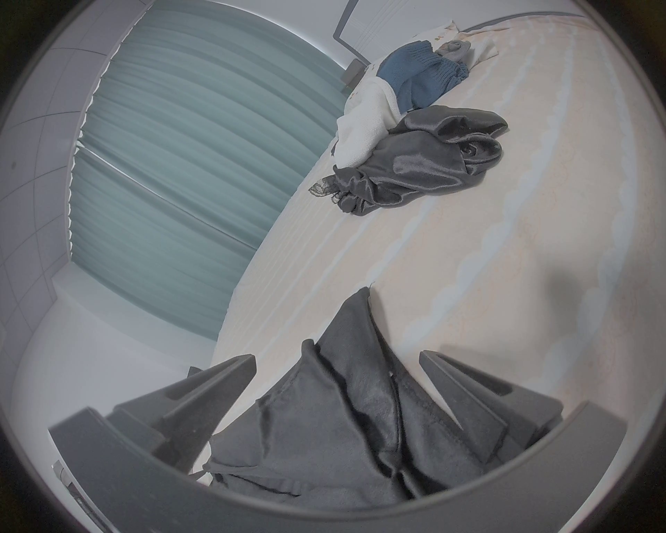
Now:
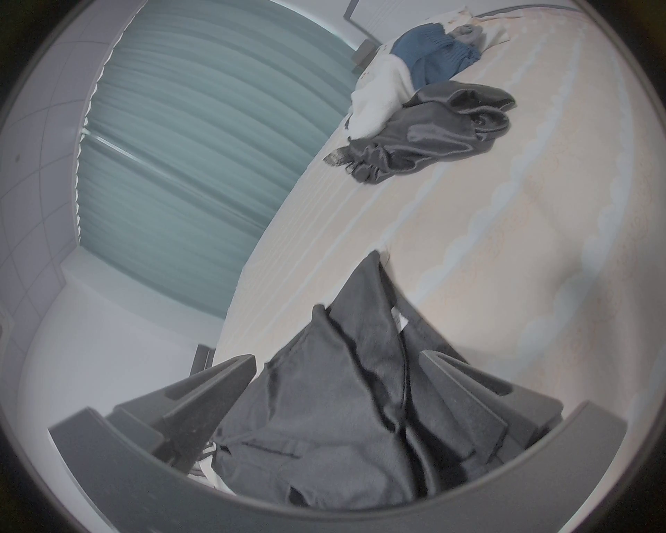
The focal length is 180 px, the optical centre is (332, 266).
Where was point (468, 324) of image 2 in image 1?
hidden
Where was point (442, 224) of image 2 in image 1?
[429, 269]
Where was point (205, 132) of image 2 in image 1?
[197, 152]
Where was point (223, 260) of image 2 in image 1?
[214, 281]
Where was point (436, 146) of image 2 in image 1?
[423, 180]
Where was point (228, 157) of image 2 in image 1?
[219, 177]
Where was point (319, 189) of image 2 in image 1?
[307, 215]
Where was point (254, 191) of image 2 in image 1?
[245, 212]
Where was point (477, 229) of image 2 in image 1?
[466, 278]
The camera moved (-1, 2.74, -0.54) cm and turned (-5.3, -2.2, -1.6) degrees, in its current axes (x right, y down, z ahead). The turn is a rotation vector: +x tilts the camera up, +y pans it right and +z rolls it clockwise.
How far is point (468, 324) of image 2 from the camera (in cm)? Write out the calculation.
Match in image 1: hidden, so can't triangulate
Estimated depth ≈ 8.9 cm
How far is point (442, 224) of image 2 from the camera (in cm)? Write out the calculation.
Match in image 1: (429, 269)
Lens distortion: too large to triangulate
Estimated depth ≈ 13.3 cm
